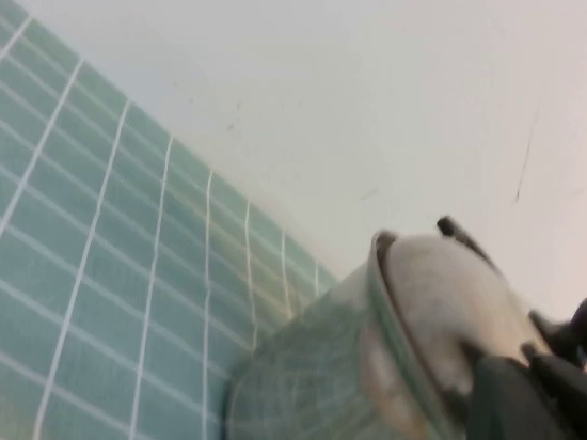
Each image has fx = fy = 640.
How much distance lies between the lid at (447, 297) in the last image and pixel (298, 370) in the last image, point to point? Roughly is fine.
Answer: 9cm
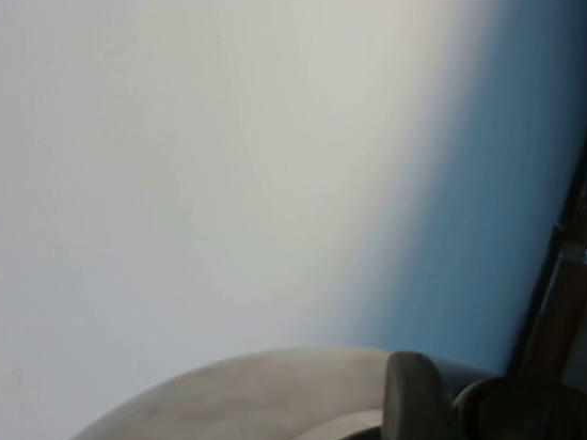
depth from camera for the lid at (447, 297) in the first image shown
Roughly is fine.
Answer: 34cm
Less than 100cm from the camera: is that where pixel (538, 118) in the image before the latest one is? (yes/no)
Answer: Yes
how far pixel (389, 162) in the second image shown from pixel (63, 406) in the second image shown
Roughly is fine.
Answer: 34cm
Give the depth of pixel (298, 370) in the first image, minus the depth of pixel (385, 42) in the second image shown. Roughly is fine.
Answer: -20cm
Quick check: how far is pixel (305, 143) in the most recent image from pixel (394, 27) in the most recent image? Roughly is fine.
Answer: 13cm
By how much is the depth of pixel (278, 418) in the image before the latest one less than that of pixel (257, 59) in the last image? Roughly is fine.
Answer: 12cm
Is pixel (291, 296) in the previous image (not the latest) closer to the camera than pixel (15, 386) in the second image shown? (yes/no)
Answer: No
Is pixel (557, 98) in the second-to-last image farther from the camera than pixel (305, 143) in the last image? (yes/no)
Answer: Yes
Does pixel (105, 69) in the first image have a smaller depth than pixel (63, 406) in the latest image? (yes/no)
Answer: No
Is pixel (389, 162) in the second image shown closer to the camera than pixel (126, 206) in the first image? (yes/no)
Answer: No
